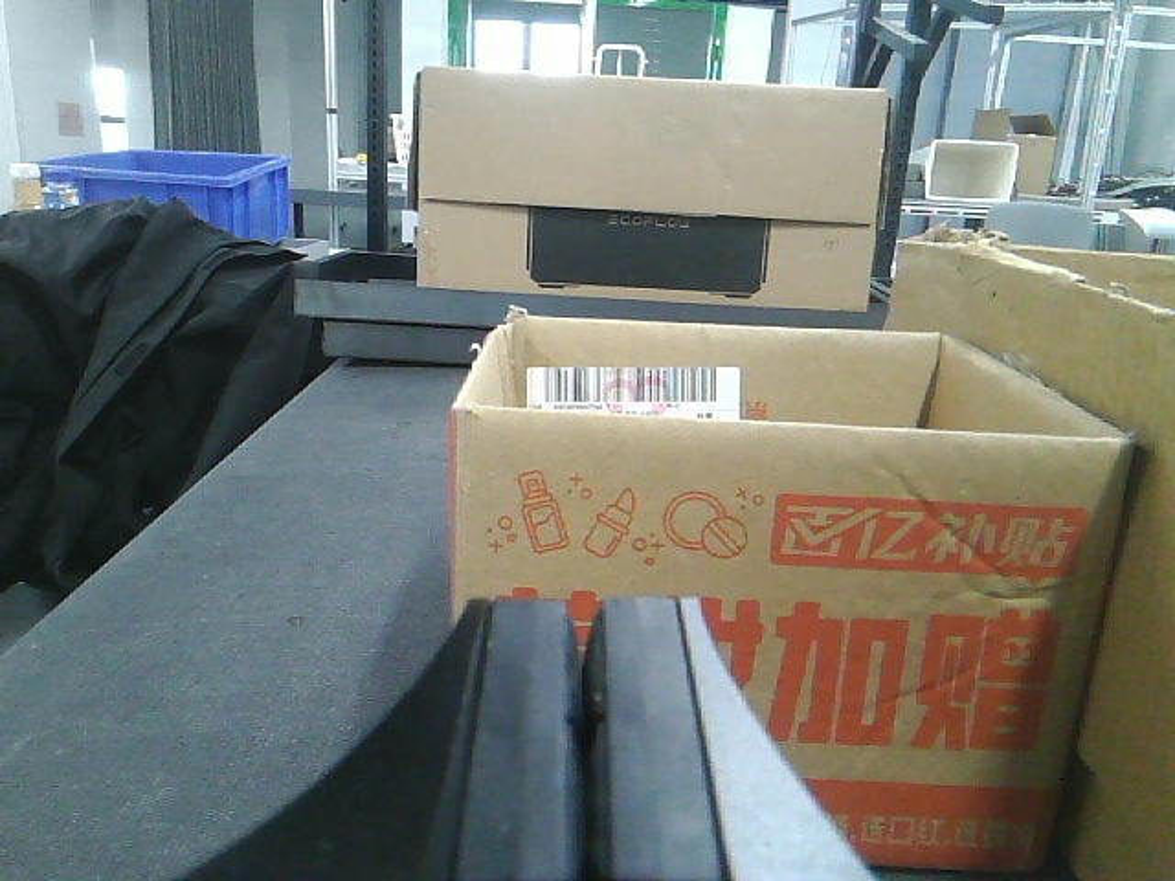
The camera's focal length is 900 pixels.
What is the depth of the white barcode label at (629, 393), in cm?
41.8
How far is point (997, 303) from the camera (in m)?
0.362
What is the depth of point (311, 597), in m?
0.462
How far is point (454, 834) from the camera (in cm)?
6.5
